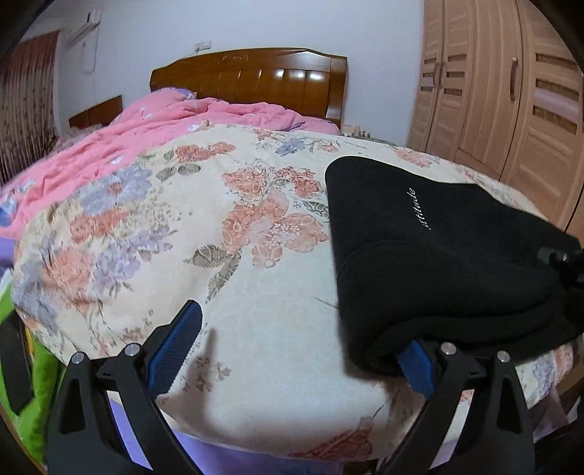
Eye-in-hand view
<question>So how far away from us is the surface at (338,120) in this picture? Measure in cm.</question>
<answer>Roughly 153 cm from the viewpoint.</answer>
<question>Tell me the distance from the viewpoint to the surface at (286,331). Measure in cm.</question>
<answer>That's 12 cm.</answer>
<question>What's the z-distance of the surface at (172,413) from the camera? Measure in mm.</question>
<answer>82 mm.</answer>
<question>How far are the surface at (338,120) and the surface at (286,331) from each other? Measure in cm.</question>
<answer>About 175 cm.</answer>
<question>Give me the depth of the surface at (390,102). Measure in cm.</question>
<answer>Somewhere near 144 cm.</answer>
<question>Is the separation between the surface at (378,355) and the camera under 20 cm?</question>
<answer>Yes.</answer>
